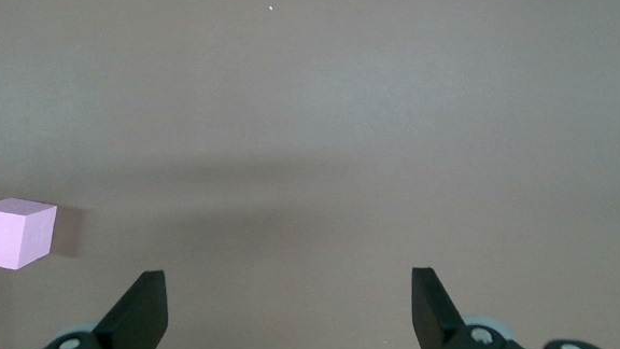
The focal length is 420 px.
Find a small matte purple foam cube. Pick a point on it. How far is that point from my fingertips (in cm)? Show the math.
Where the fingertips would meet: at (289, 276), depth ≈ 16.4 cm
Small matte purple foam cube: at (11, 231), depth ≈ 47.1 cm
Ahead = object depth − fingertip depth = 47.1 − 16.4 = 30.7 cm
Right of the fingertips ≈ -33.8 cm
Down from the fingertips ≈ 6.2 cm
Straight-line distance = √(ahead² + right² + down²) = √(30.7² + (-33.8)² + 6.2²) = 46.1 cm
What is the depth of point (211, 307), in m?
0.530
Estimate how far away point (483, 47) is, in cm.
53.2
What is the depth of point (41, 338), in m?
0.530
